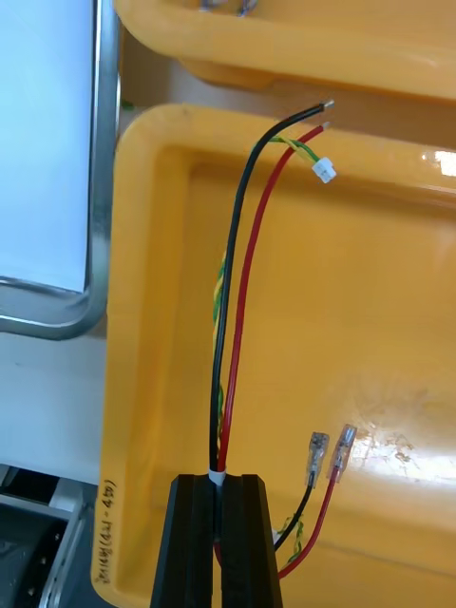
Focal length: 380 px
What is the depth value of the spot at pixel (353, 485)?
272 millimetres
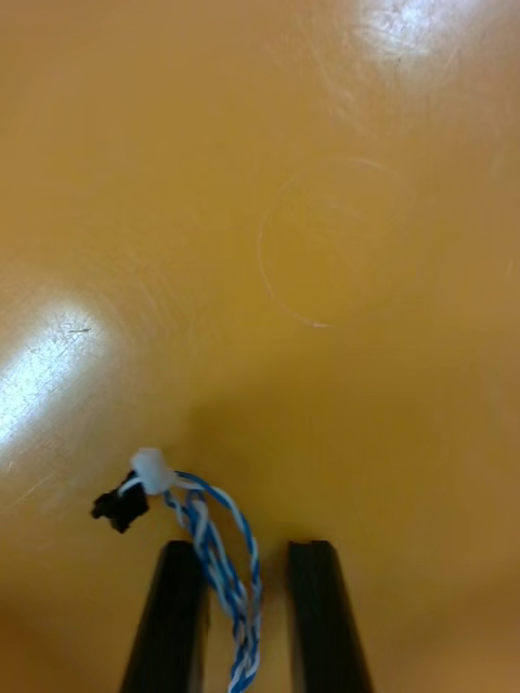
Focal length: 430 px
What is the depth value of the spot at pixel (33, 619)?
114 millimetres
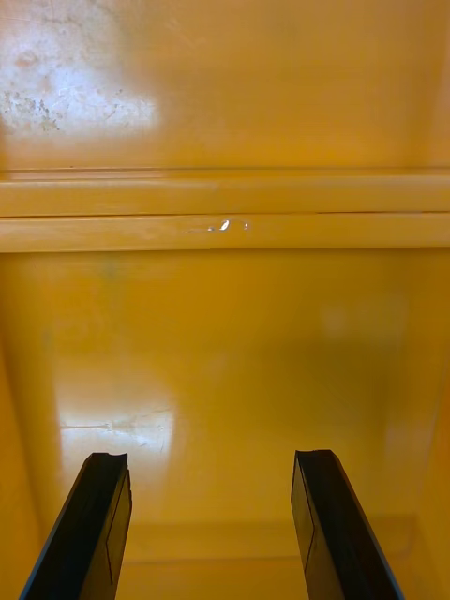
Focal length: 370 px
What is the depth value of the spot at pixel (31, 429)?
263 millimetres
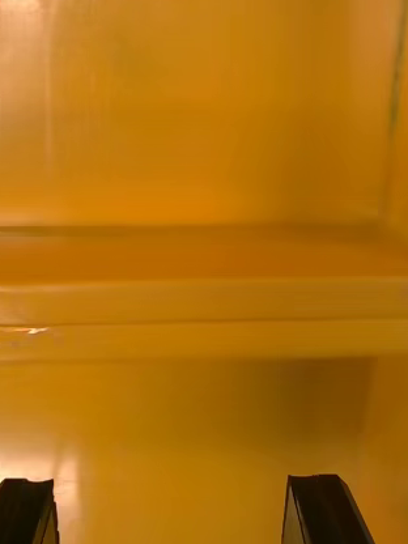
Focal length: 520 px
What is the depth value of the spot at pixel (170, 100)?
217 millimetres
